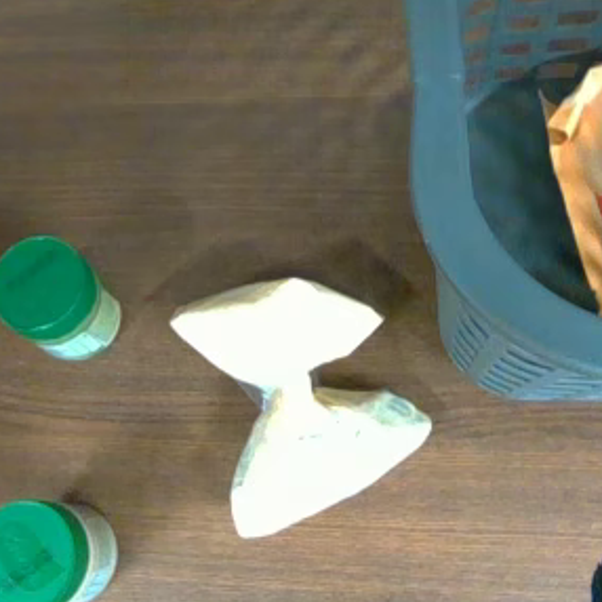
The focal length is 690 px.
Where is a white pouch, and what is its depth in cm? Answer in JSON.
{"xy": [276, 327], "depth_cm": 44.1}
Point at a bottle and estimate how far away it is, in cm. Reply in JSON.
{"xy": [51, 302], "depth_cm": 43.9}
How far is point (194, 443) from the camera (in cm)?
48.6
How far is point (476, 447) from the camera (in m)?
0.461
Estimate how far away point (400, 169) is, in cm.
52.8
